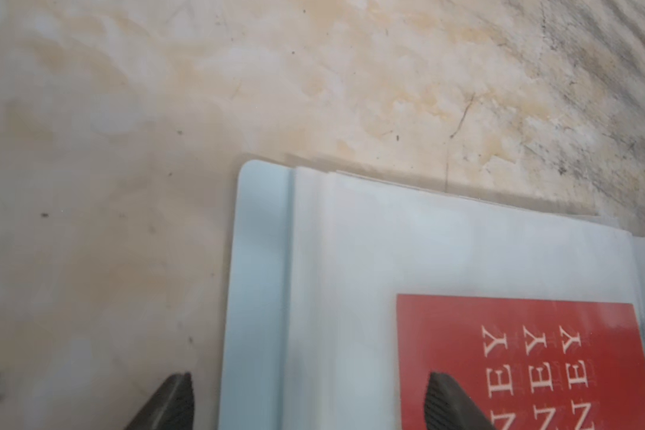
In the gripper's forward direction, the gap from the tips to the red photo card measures 42 millimeters.
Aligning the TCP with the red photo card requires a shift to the right.
